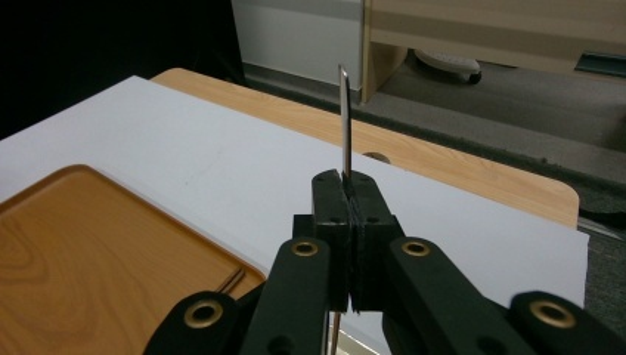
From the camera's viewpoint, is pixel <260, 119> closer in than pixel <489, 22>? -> Yes.
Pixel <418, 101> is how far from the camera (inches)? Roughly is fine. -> Roughly 64 in.
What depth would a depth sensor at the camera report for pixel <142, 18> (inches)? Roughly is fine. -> Roughly 47 in.
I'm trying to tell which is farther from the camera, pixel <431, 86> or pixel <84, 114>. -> Pixel <431, 86>.
